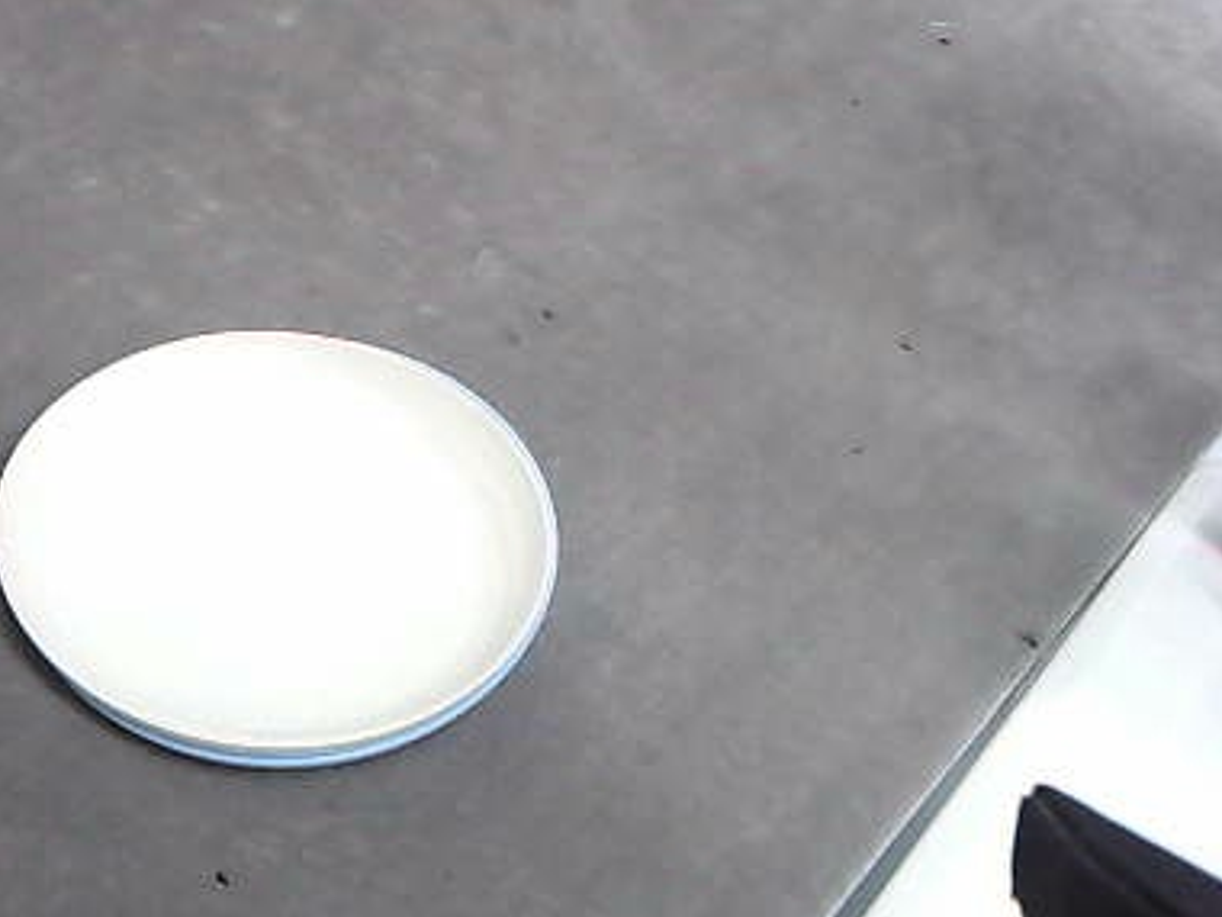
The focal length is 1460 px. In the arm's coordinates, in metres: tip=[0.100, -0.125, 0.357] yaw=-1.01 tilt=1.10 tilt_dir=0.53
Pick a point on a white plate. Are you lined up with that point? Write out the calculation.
White plate: pixel (274, 545)
Where the gripper would land, going straight down: below the picture
Gap right in the picture: about -0.063 m
Gap up in the picture: about 0.302 m
Picture right, in the arm's axes = (cos(yaw), sin(yaw)) = (cos(-1.01), sin(-1.01)) = (0.532, -0.847)
Picture up, in the arm's axes = (-sin(yaw), cos(yaw)) = (0.847, 0.532)
Move = gap right * picture right + gap up * picture up = -0.063 * (0.532, -0.847) + 0.302 * (0.847, 0.532) = (0.222, 0.214) m
Target = tip + move = (0.100, -0.125) + (0.222, 0.214) = (0.322, 0.089) m
Distance to move = sqrt(0.222^2 + 0.214^2) = 0.308 m
Lined up (within 0.02 m)? 0.308 >= 0.02, so no
